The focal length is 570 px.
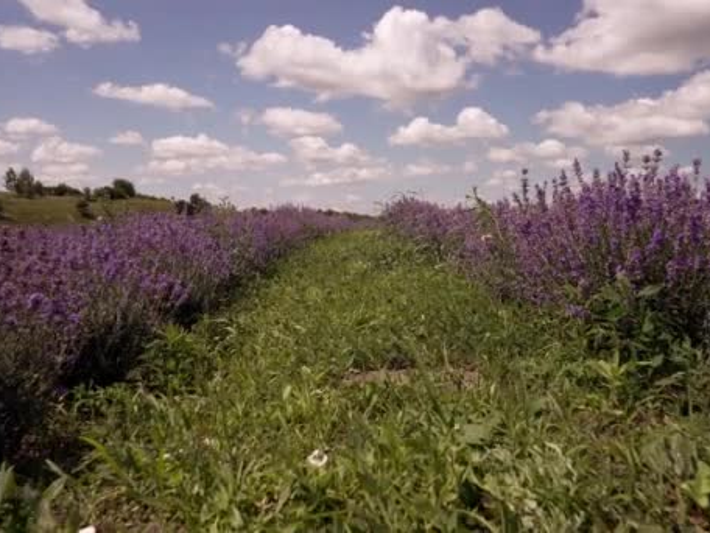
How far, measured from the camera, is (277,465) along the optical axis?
203 centimetres

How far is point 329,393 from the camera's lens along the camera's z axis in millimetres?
2710

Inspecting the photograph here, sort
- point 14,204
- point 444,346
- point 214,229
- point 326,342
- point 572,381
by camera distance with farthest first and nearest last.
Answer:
point 14,204 > point 214,229 > point 326,342 > point 444,346 > point 572,381

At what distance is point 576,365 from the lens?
8.43 ft

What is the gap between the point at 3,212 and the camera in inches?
659

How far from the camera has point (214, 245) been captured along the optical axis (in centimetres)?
608

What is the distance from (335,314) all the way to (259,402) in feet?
5.37

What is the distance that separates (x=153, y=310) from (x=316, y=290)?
1908 millimetres

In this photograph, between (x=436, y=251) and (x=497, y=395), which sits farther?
(x=436, y=251)

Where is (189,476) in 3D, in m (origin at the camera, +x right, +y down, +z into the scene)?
(-0.58, 0.73, 2.01)

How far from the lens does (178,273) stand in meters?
4.69

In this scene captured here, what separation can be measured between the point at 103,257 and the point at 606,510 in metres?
3.57

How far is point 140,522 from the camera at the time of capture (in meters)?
1.90

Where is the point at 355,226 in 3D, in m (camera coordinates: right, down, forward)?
(0.04, -1.53, 21.97)

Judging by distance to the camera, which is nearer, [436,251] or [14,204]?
[436,251]

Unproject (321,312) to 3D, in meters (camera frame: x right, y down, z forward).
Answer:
(-0.26, 0.36, 4.47)

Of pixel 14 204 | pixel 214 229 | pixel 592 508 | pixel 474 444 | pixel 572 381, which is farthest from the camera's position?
pixel 14 204

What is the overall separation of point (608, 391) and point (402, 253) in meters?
5.58

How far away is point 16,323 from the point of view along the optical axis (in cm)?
257

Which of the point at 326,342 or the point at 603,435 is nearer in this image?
the point at 603,435

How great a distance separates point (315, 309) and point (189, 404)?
2.04 m

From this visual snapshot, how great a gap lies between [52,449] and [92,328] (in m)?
0.87

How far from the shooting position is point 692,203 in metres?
2.75
